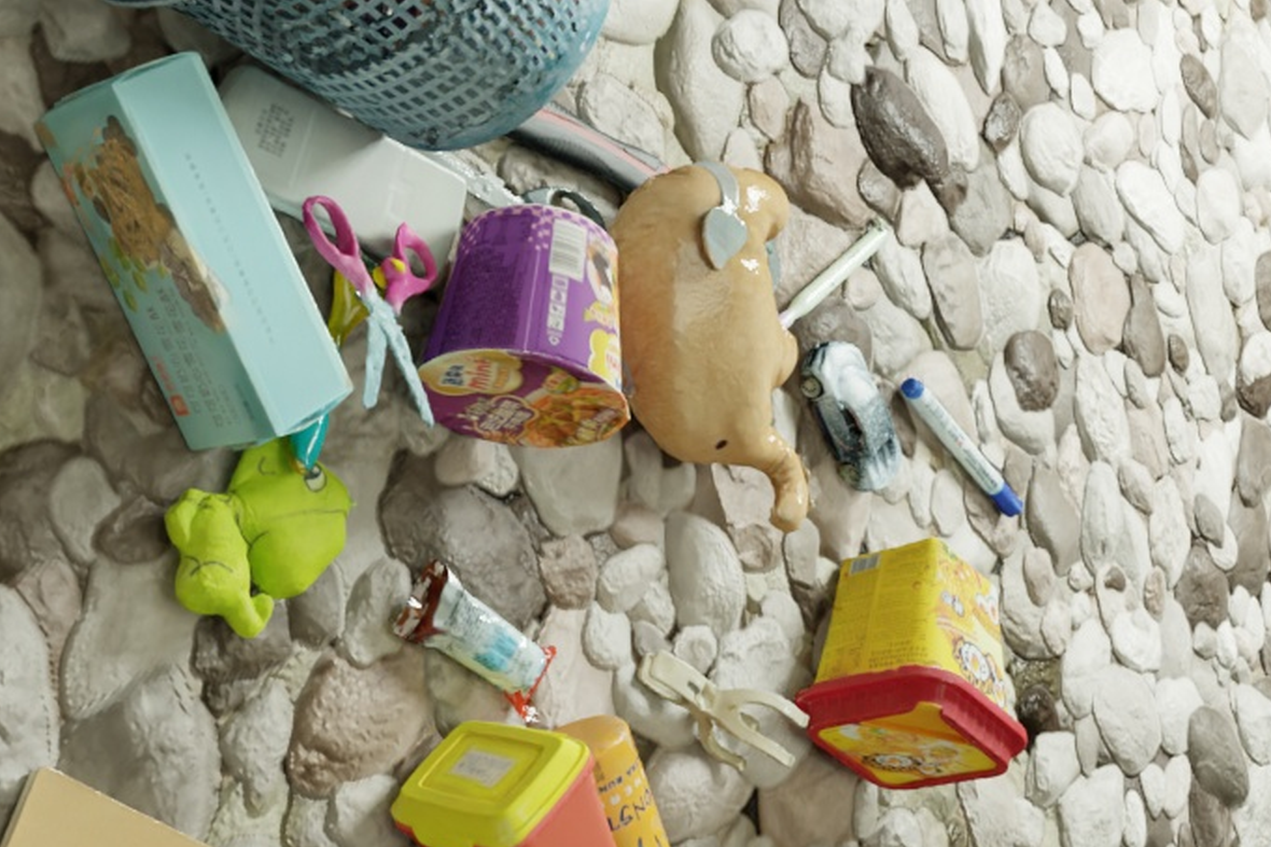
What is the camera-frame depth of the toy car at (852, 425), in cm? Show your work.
Opposite edges: (821, 342), (888, 486)
Real span across the view ≈ 10.4 cm
Apparent span = sqrt((888 - 821)^2 + (486 - 342)^2) = 159 px
Focal length ≈ 1710 px
Distance from the camera = focal length * real span / apparent span = 1710 * 10.4 / 159 = 111.8 cm
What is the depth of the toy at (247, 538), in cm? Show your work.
Opposite edges: (180, 604), (329, 469)
Real span across the view ≈ 9.4 cm
Apparent span = sqrt((329 - 180)^2 + (604 - 469)^2) = 201 px
Distance from the camera = focal length * real span / apparent span = 1710 * 9.4 / 201 = 80.0 cm
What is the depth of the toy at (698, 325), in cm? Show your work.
Opposite edges: (754, 169), (780, 530)
Real span across the view ≈ 21.0 cm
Apparent span = sqrt((780 - 754)^2 + (530 - 169)^2) = 362 px
Distance from the camera = focal length * real span / apparent span = 1710 * 21.0 / 362 = 99.2 cm
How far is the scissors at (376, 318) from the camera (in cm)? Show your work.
Opposite edges: (316, 195), (375, 406)
Real span across the view ≈ 10.5 cm
Apparent span = sqrt((375 - 316)^2 + (406 - 195)^2) = 219 px
Distance from the camera = focal length * real span / apparent span = 1710 * 10.5 / 219 = 82.0 cm
